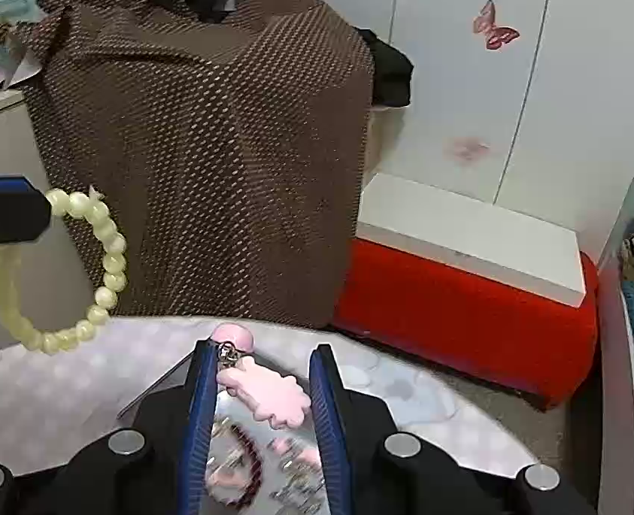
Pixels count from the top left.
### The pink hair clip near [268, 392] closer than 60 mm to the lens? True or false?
False.

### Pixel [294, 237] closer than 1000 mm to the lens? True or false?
True.

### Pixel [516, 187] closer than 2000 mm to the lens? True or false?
True.

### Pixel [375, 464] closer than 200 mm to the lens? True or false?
True.

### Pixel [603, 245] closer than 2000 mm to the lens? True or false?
True.

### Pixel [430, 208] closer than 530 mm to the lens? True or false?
False.

